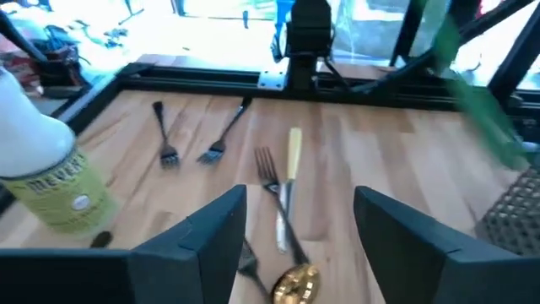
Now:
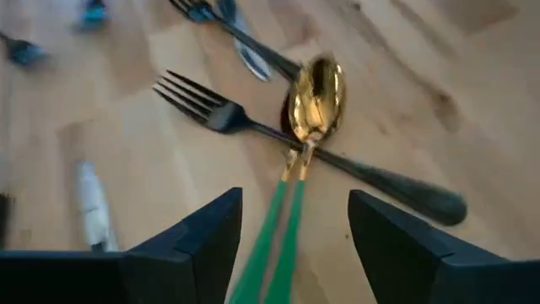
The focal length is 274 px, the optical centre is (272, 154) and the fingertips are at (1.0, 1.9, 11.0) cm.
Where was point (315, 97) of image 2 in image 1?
[294, 292]
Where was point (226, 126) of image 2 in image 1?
[243, 268]
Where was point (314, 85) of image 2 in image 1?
[296, 285]
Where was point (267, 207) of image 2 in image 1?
out of view
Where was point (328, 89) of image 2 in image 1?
[302, 291]
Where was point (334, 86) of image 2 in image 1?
[305, 293]
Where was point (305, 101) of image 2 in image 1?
[285, 293]
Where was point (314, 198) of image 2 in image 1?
out of view
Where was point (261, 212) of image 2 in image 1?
out of view
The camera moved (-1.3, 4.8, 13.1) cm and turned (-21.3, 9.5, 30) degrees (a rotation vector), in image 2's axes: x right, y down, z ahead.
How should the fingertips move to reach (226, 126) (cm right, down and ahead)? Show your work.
Same point in image 1: (243, 268)
Lens distortion: small
Corrected for the turn = (243, 268) rotated by (21.3, -9.5, -30) degrees = (234, 176)
Parallax in y = 176 - 126 = 50 px
Pixels from centre = 176 - 154 = 22 px
Depth = (focal length · move down - pixels from centre · move ahead) / parallax = (274 · 4.8 - 22 · 13.1) / 50 = (1315.2 - 288.2) / 50 = 1027 / 50 = 20.5 cm
Right of the camera = (x - centre x) · depth / focal length = (226 - 272) · 20.5 / 274 = -3.4 cm
Down from the camera = (y - centre y) · depth / focal length = (126 - 154) · 20.5 / 274 = -2.1 cm
From the fingertips = (right, down, depth) - fingertips = (-3.4, -2.1, 20.5) - (1.0, 1.9, 11.0) = (-4.4, -4.0, 9.5) cm
If I closed now, would that point be between the fingertips? no
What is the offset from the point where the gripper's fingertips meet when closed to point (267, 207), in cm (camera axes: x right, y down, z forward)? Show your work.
Same point in image 1: out of view, so can't triangulate
Depth ≈ 17.2 cm
Right of the camera = (x - centre x) · depth / focal length = (267 - 272) · 17.2 / 274 = -0.3 cm
Down from the camera = (y - centre y) · depth / focal length = (207 - 154) · 17.2 / 274 = 3.3 cm
From the fingertips = (right, down, depth) - fingertips = (-0.3, 3.3, 17.2) - (1.0, 1.9, 11.0) = (-1.3, 1.4, 6.2) cm
If I closed now, would that point be between the fingertips? no
